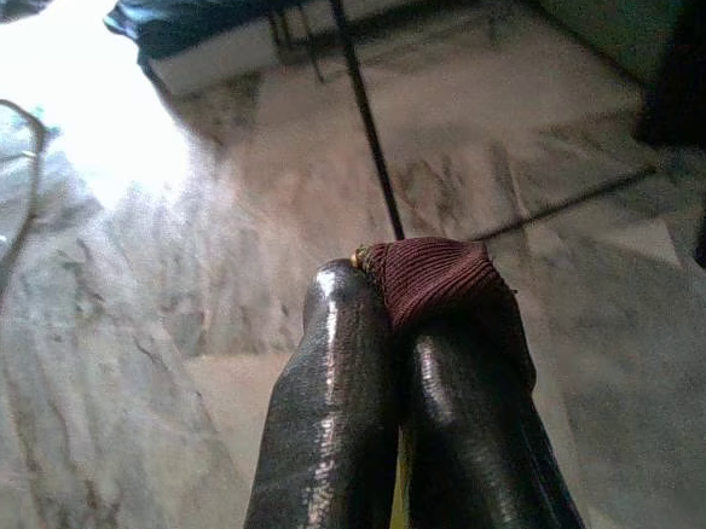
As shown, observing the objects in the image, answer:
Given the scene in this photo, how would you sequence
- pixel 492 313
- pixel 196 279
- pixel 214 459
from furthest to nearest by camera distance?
pixel 196 279 > pixel 214 459 > pixel 492 313

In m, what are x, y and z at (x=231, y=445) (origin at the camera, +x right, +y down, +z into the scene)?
(-0.183, 0.273, 0.743)

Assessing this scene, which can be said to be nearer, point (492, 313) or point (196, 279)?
point (492, 313)

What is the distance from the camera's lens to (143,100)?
124.4 cm

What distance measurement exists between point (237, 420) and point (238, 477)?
84 millimetres

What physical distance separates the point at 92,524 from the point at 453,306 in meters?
0.833

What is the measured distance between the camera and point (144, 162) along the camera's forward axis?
1116 millimetres

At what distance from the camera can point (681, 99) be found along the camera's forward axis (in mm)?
405

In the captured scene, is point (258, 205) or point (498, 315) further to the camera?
point (258, 205)

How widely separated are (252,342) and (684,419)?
65.5 cm

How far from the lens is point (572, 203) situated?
34.87 inches

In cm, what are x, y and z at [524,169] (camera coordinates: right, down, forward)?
(32.9, -18.2, 94.3)

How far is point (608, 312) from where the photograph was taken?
2.564 ft

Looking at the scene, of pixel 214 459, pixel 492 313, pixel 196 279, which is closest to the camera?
pixel 492 313

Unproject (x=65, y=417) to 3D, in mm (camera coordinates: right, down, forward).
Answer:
(-471, 251, 801)

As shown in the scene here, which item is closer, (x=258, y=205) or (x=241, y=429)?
(x=241, y=429)

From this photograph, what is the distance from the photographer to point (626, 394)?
28.13 inches

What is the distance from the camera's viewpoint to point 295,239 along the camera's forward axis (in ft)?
3.071

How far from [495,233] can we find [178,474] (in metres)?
0.646

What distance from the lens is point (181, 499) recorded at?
70.8cm

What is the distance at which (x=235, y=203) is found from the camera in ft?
3.308

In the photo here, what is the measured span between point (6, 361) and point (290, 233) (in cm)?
55.6

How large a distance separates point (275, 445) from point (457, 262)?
34 mm
